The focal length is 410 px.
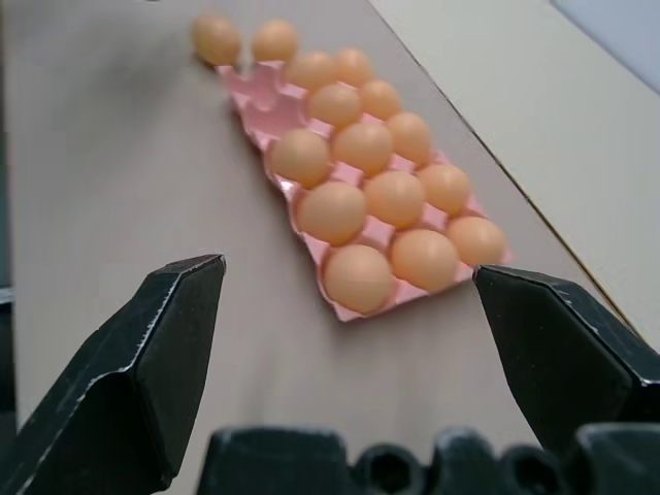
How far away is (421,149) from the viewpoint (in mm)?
297

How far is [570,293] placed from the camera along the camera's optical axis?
71 millimetres

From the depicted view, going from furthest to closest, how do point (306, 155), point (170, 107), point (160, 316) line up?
point (170, 107) → point (306, 155) → point (160, 316)

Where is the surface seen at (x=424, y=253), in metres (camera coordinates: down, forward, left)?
(0.004, 0.239, -0.057)

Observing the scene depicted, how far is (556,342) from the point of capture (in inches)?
2.81

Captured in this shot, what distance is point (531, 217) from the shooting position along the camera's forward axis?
1.106 ft

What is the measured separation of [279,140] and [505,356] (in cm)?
20.8

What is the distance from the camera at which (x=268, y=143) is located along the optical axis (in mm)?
272

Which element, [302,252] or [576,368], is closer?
[576,368]

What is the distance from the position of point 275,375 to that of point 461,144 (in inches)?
10.82

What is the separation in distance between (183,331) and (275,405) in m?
0.145

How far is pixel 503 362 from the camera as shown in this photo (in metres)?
0.092

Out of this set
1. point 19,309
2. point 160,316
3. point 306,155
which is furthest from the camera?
point 306,155

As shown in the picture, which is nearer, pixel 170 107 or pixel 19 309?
pixel 19 309

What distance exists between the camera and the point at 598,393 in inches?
2.47

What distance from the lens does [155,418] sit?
6.1cm

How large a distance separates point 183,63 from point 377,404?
0.319m

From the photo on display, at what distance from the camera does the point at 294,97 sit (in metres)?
0.308

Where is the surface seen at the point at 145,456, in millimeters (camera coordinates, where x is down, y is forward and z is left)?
(33, 63, 29)

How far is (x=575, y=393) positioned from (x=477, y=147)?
0.345 m

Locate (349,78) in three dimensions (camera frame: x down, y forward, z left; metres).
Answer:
(-0.139, 0.340, -0.019)

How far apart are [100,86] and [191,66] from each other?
0.258ft

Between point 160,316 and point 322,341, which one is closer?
point 160,316
